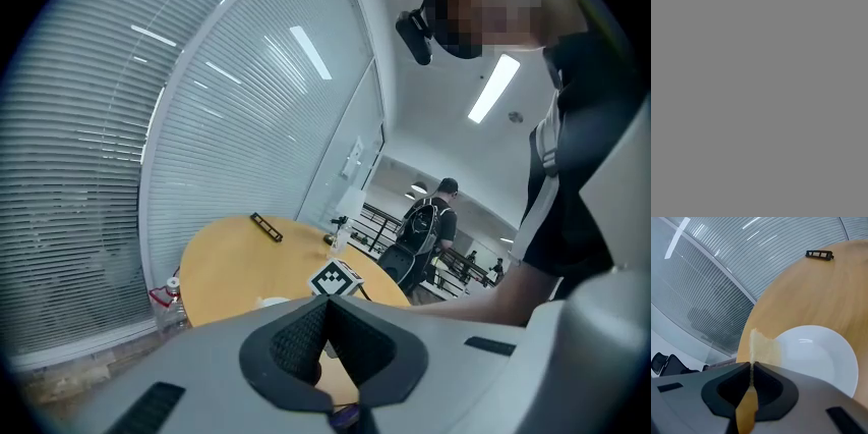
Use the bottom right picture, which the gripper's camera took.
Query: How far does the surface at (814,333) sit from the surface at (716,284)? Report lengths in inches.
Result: 28.2 in.
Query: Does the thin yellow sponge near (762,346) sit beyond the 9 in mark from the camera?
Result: No.
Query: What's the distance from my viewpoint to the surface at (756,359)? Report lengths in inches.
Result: 4.5 in.
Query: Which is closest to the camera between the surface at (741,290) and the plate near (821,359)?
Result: The plate near (821,359).
